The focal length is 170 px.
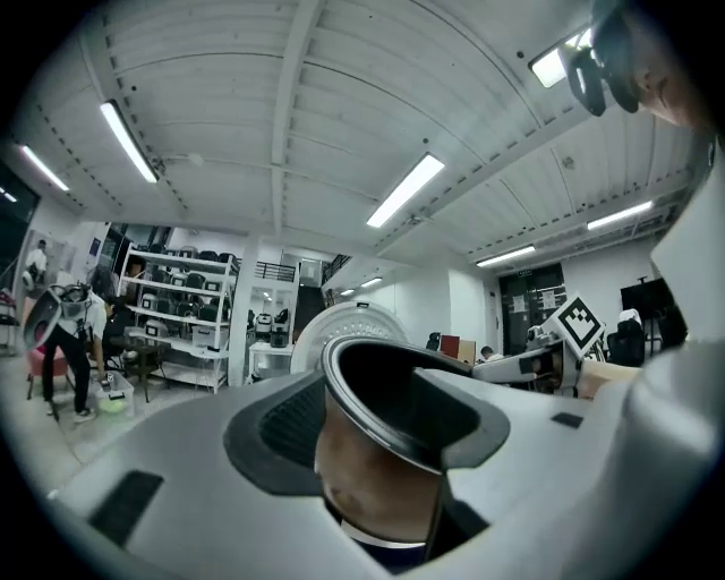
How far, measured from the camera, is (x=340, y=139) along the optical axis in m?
1.358

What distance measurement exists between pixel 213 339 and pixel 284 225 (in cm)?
222.1

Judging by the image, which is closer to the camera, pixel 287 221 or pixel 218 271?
pixel 218 271

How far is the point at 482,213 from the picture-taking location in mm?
2262

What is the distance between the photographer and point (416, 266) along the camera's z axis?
4.153 meters

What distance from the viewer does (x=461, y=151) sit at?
133.7 cm

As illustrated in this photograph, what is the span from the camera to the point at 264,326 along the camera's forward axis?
5.879 metres

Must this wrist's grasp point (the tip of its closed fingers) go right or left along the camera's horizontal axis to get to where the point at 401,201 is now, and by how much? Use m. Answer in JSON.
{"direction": "right", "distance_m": 0.359}

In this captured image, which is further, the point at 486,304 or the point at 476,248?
the point at 486,304

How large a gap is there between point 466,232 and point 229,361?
456.4 centimetres

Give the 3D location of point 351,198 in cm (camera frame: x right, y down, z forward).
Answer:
(-21.0, -125.5, 223.1)

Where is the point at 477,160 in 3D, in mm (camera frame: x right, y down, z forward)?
(1193, -1384, 1398)

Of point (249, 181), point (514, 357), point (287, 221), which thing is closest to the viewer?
point (514, 357)

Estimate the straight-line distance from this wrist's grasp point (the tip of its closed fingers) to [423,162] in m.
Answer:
1.599

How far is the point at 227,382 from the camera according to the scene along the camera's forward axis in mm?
2019

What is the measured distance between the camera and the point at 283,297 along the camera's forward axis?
6.476 meters

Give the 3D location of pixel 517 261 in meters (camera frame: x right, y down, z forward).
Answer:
(3.744, -0.679, 3.437)

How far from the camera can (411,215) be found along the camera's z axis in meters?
2.138

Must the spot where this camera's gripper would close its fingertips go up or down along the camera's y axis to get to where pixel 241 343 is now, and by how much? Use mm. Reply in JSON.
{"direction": "down", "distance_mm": 817}

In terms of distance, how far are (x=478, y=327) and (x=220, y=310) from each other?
489.1 cm

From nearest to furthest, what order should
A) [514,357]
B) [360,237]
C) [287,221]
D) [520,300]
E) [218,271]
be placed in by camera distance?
[514,357], [218,271], [287,221], [360,237], [520,300]

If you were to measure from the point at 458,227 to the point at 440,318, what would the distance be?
1.860 metres

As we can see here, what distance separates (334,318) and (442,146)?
77.17 inches

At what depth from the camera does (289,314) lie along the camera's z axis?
460.8 centimetres

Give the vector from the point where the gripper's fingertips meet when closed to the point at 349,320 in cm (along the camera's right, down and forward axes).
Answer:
(-4.3, 1.1, 23.3)

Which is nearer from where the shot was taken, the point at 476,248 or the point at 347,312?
the point at 347,312

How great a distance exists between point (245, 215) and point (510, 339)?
684.2cm
